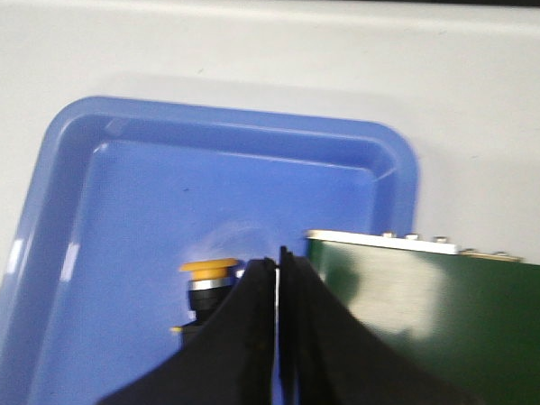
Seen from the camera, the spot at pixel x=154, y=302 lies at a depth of 12.3in.
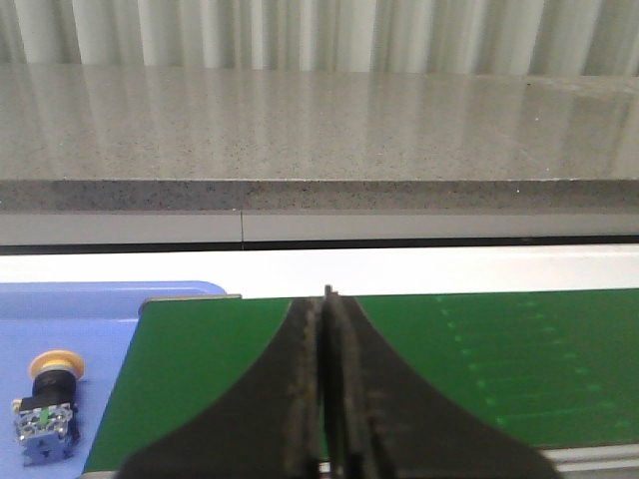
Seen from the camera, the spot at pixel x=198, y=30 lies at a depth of 40.0in.
